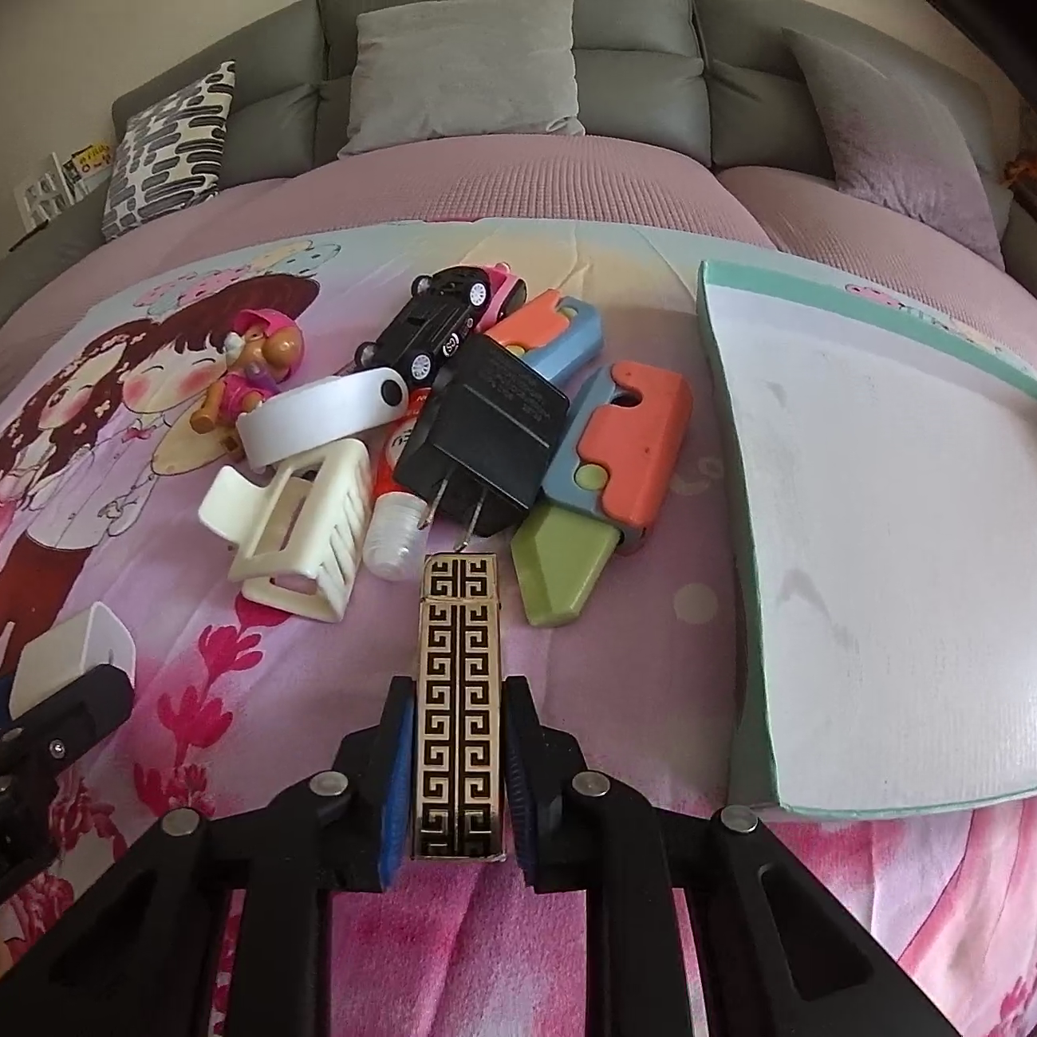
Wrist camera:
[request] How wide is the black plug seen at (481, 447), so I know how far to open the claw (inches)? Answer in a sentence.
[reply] In reality, the black plug seen at (481, 447) is 1.6 in wide.
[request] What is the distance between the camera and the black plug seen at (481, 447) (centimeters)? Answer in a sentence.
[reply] The black plug seen at (481, 447) has a depth from the camera of 13.3 cm.
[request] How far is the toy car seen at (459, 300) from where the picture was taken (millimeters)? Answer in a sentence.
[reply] Looking through the camera, the toy car seen at (459, 300) is about 182 mm away.
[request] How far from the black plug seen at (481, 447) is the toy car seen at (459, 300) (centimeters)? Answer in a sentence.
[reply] The toy car seen at (459, 300) and the black plug seen at (481, 447) are 9.2 cm apart.
